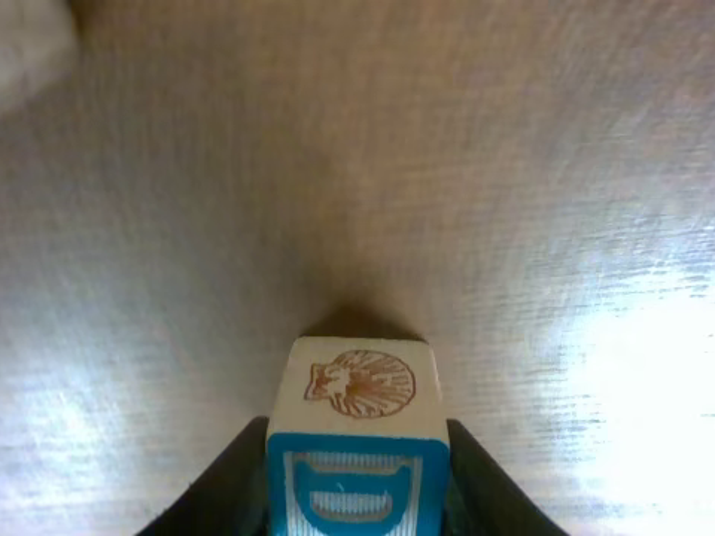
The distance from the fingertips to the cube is 2cm.
